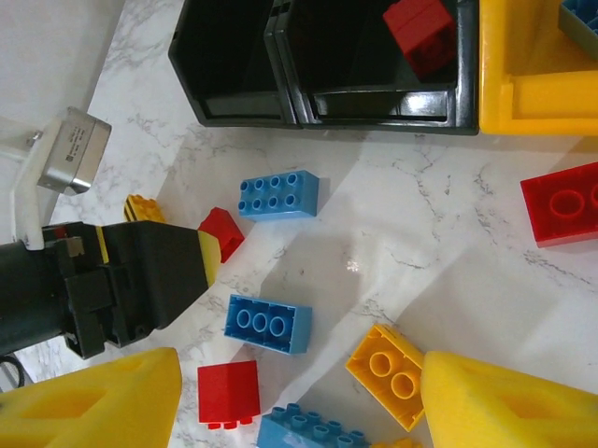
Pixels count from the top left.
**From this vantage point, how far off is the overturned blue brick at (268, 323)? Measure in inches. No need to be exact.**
Around 10 inches.

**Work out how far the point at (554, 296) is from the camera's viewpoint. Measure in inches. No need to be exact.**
Around 7 inches.

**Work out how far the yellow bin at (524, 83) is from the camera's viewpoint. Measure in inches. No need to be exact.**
Around 7 inches.

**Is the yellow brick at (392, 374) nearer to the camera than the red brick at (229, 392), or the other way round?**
The yellow brick.

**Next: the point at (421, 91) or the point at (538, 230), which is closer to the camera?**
The point at (538, 230).

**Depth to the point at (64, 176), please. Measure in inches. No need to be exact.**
Around 8 inches.

